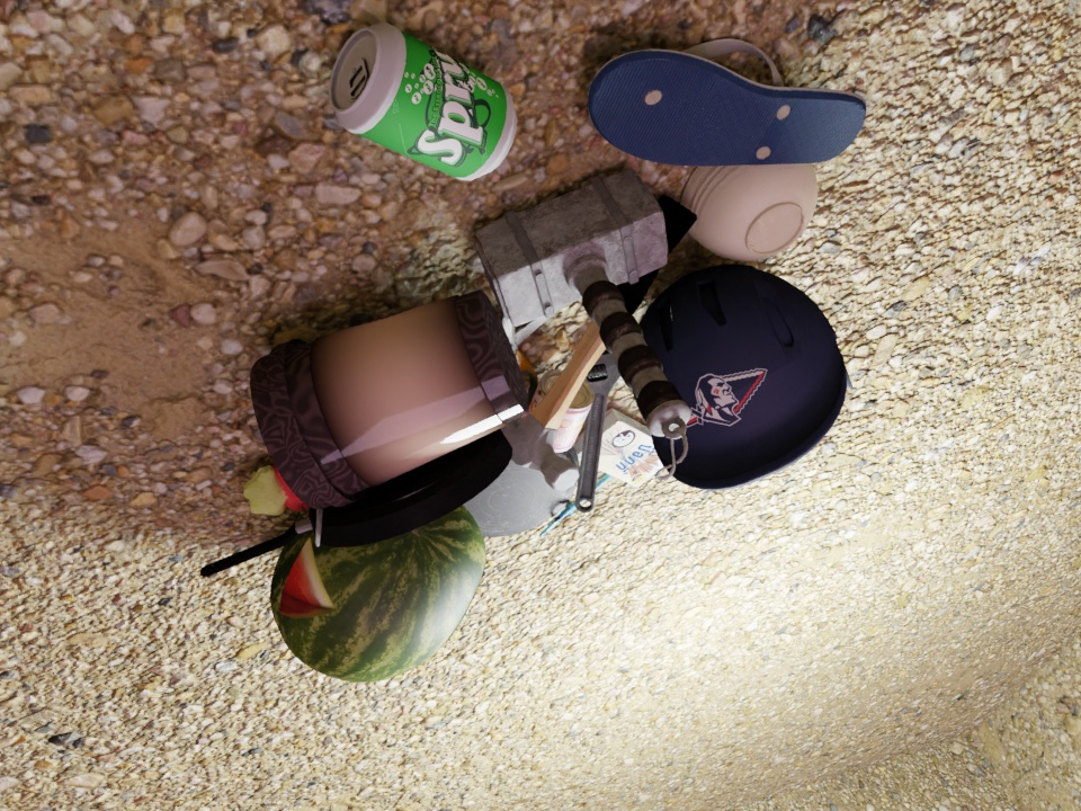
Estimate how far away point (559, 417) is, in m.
1.173
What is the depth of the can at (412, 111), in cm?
84.3
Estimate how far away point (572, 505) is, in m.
1.392
